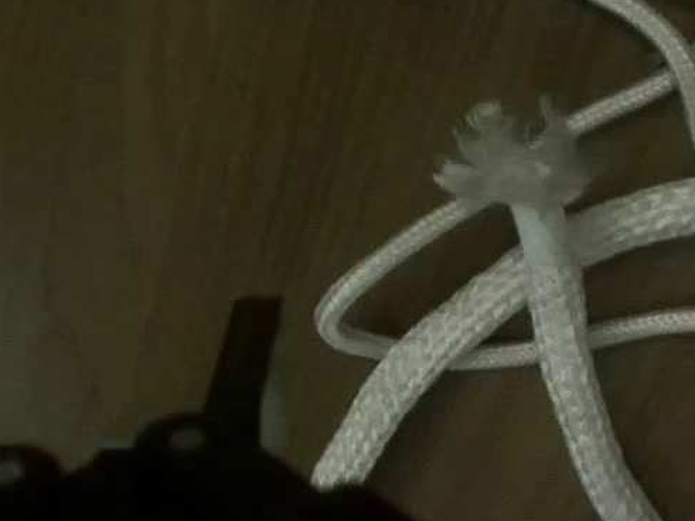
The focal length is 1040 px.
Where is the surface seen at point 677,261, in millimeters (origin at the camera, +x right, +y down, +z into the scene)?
(87, 0, 273)

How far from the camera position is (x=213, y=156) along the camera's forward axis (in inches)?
10.79

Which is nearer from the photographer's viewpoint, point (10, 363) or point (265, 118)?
point (265, 118)

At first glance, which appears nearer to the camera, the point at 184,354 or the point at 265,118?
the point at 265,118

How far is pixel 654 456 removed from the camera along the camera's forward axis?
0.293 m

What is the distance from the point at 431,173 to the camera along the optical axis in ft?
0.890

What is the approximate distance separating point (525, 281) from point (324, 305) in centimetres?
5.4

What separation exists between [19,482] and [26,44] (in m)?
0.185

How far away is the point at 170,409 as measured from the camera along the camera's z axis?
0.301 meters

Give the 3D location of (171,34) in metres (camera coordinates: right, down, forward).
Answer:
(-0.045, -0.058, 0.264)

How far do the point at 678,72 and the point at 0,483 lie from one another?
0.644ft

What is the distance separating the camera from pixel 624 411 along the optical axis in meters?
0.289

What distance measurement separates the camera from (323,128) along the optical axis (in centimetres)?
26.9

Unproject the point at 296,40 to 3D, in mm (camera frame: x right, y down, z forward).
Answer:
(-13, -56, 262)

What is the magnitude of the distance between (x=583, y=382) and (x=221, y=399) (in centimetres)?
16.1

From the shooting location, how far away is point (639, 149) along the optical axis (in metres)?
0.264

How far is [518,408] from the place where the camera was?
0.292 meters

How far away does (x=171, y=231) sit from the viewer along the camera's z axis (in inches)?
11.11

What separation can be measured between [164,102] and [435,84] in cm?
7.1

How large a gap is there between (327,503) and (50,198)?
8.01 inches
